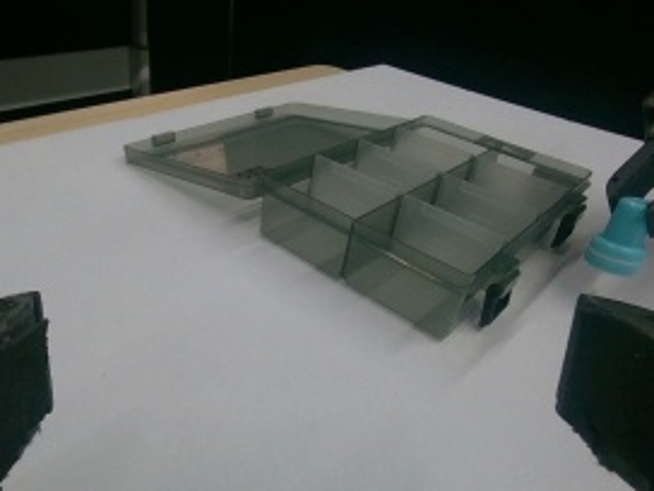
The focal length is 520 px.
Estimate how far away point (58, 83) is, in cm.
134.1
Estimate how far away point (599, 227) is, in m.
0.379
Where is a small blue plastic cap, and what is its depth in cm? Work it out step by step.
Position in the image: (616, 251)
Edges: (606, 271), (645, 205)
Size in pixels = √((645 - 606)² + (271 - 205)²) = 77 px
True size ≈ 3.8 cm
Distance = focal length · true size / size in pixels = 520 · 3.8 / 77 = 25.7 cm
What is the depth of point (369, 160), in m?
0.360
